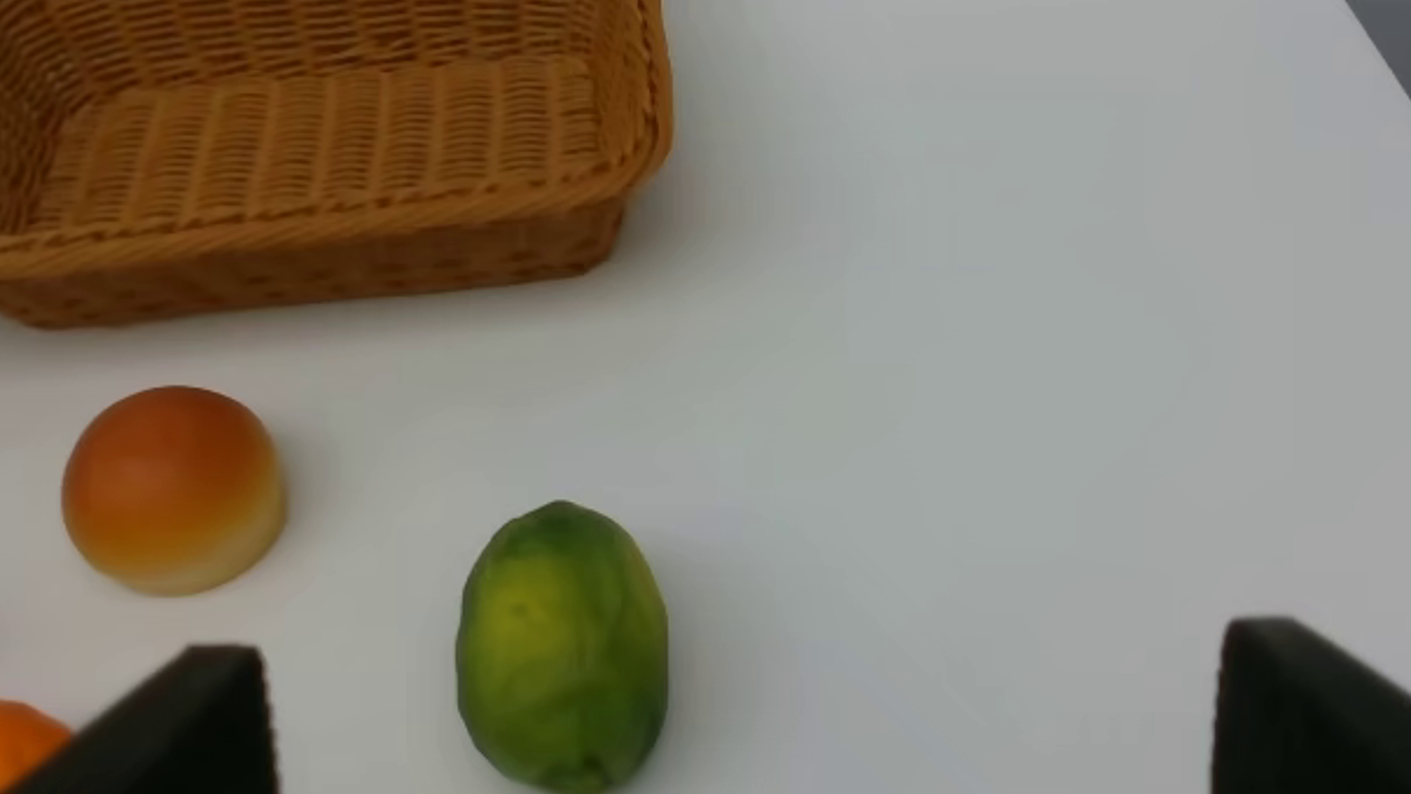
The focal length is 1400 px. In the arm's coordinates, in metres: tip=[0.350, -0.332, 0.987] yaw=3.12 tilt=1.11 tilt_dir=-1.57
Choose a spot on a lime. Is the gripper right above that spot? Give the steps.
Lime: pixel (566, 643)
Spot straight below the gripper: below the picture
Gap right in the picture ≈ -0.047 m
Gap up in the picture ≈ 0.130 m
Picture right, in the arm's axes = (cos(yaw), sin(yaw)) = (cos(3.12), sin(3.12)) = (-1.000, 0.022)
Picture up, in the arm's axes = (-sin(yaw), cos(yaw)) = (-0.022, -1.000)
Move = gap right × picture right + gap up × picture up = -0.047 × (-1.000, 0.022) + 0.130 × (-0.022, -1.000) = (0.044, -0.131) m
Goal = tip + move = (0.350, -0.332) + (0.044, -0.131) = (0.394, -0.463) m
Distance to move = √(0.044² + (-0.131)²) = 0.138 m
Lined up (within 0.02 m)? 0.138 ≥ 0.02, so no
